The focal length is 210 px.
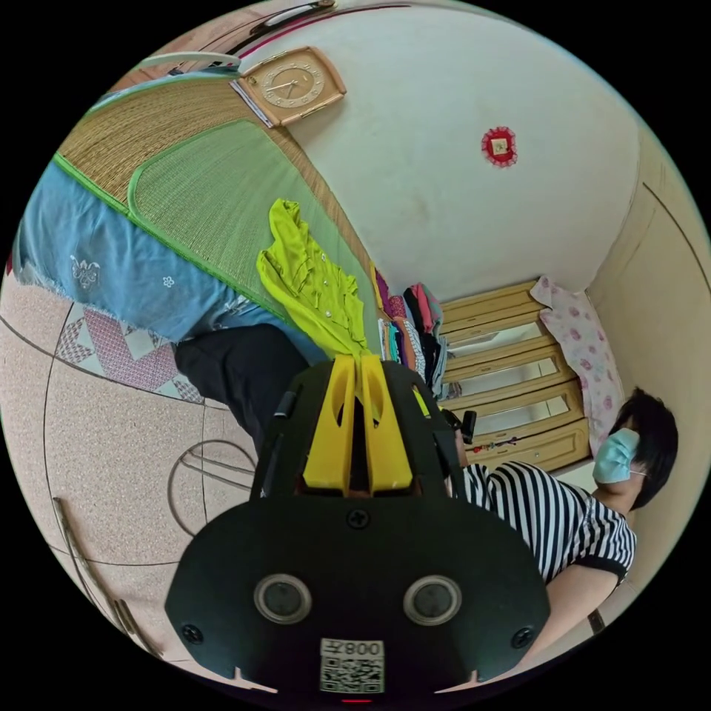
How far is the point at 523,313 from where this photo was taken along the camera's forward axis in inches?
71.49

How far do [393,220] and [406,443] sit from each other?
165.0cm

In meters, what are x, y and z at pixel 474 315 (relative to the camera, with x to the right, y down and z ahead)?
(1.283, -0.508, 2.055)

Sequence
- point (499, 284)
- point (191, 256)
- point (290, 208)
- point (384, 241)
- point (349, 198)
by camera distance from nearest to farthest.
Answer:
1. point (191, 256)
2. point (290, 208)
3. point (349, 198)
4. point (384, 241)
5. point (499, 284)

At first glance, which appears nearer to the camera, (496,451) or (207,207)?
(207,207)

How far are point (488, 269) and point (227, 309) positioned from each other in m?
2.313

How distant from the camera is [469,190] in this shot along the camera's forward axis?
40.46 inches

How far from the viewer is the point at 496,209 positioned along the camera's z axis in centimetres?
114.0

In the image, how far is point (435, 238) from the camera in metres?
1.456

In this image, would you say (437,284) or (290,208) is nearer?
(290,208)

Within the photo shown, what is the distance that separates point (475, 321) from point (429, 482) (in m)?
2.386

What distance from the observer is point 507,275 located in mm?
1837

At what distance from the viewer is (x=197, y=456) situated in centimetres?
66.4

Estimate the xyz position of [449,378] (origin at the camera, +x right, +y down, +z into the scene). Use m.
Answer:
(0.954, 0.176, 2.037)

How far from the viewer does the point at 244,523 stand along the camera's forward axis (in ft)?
0.140

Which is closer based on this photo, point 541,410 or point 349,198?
point 349,198

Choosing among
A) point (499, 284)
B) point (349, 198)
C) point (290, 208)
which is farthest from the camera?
point (499, 284)

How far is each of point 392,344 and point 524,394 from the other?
61.07 inches

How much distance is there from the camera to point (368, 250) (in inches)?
61.41

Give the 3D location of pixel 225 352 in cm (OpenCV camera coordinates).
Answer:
(-30.6, -2.2, 42.1)

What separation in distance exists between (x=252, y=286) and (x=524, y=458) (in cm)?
235.5

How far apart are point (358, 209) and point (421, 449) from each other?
1574 mm

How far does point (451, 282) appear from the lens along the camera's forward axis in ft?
6.504
